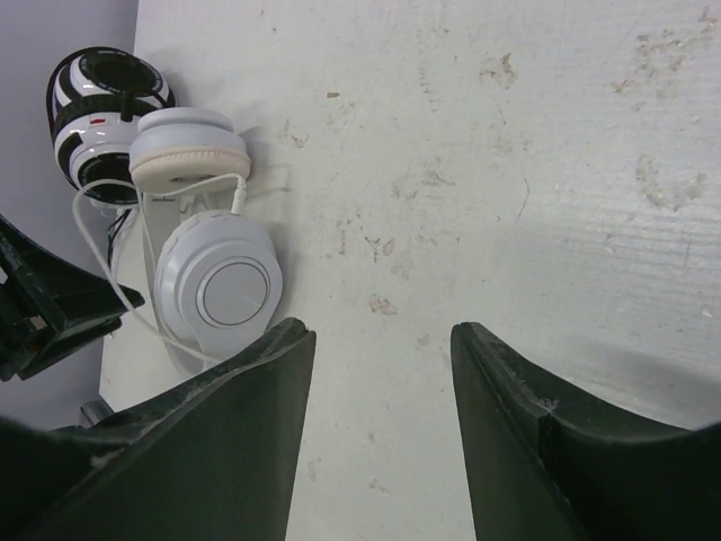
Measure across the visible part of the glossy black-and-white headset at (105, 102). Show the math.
Actual size ≈ 12.5 cm
Edge pixels: (65, 173), (132, 56)
Size in pixels = sqrt((132 - 65)^2 + (173 - 56)^2) = 135 px
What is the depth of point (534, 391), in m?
0.09
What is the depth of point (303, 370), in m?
0.14
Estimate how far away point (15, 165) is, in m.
0.54
